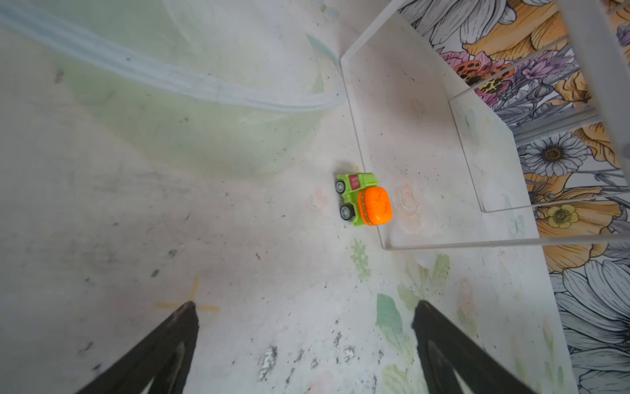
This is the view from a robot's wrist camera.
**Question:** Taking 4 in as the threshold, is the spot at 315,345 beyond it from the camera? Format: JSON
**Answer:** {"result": true}

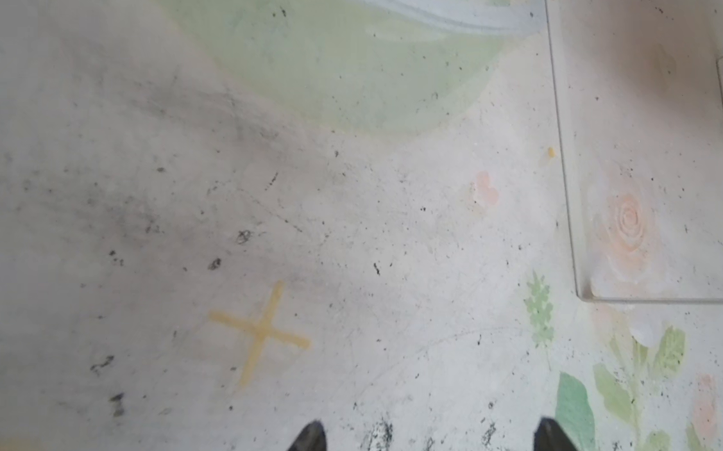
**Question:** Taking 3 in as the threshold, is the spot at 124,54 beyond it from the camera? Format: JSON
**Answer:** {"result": true}

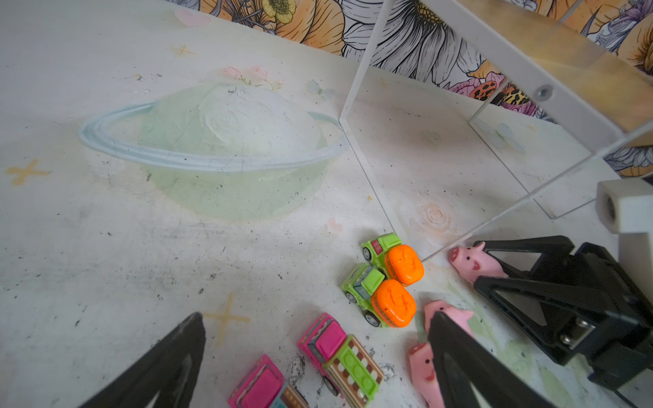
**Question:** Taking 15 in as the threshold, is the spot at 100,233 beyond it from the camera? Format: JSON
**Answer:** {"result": false}

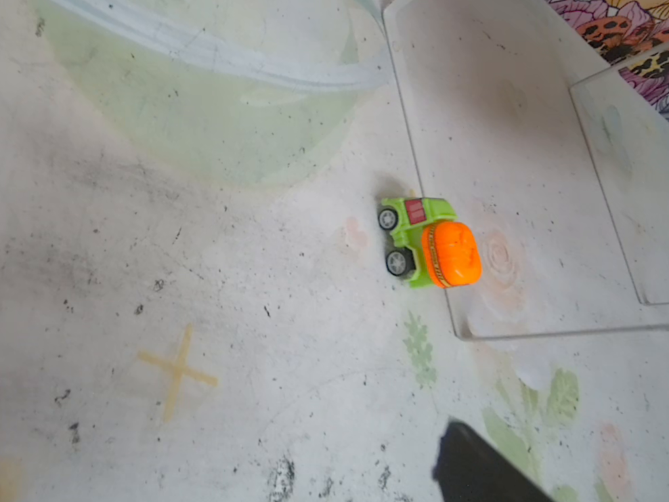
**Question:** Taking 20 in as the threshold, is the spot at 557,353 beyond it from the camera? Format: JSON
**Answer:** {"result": false}

